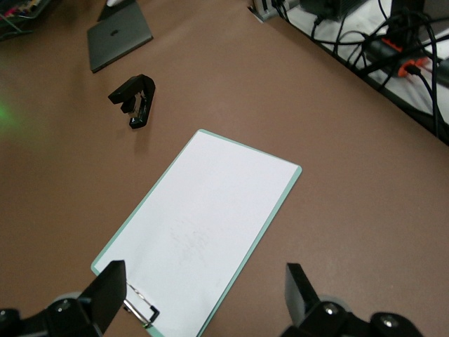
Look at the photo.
whats the distance to the clipboard at (x=186, y=242) from the gripper fingers
a) 148 mm
b) 253 mm
b) 253 mm
